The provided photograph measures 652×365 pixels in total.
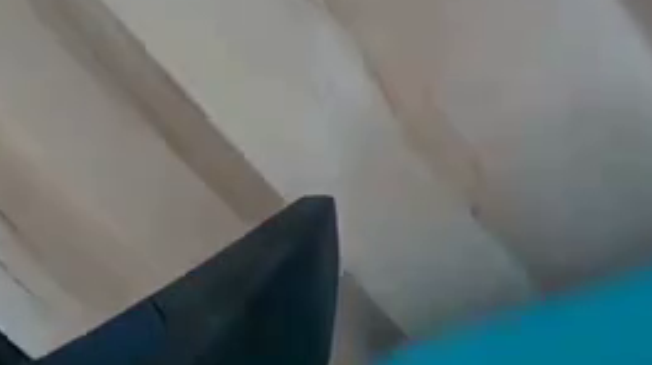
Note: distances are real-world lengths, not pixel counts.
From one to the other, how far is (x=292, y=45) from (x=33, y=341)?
0.123 meters

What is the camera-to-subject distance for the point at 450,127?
0.171 meters

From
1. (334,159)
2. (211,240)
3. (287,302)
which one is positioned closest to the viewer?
(287,302)

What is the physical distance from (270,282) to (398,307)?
0.409 feet

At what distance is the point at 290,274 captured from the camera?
88 mm

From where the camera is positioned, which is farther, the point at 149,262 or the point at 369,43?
the point at 149,262

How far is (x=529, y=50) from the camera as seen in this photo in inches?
6.16

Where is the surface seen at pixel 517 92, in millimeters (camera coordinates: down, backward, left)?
(-19, -163, -40)

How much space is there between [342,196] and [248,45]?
1.62 inches

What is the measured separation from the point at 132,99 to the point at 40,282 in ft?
0.218

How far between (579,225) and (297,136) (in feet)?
0.217

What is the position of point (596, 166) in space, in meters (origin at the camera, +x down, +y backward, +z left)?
(-0.003, -0.168, -0.058)

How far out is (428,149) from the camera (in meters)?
0.176

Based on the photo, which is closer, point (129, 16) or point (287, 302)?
point (287, 302)

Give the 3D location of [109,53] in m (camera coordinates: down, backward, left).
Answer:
(-0.028, -0.181, 0.046)

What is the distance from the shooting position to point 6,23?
183 mm

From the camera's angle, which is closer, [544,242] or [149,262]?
[544,242]

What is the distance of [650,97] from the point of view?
156mm

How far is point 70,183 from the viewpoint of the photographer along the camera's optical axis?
0.673 feet

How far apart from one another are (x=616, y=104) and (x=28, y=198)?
142 millimetres

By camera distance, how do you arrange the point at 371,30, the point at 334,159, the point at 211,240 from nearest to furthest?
1. the point at 371,30
2. the point at 334,159
3. the point at 211,240

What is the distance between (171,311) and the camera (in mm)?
77

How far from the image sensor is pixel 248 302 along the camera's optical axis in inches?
3.07
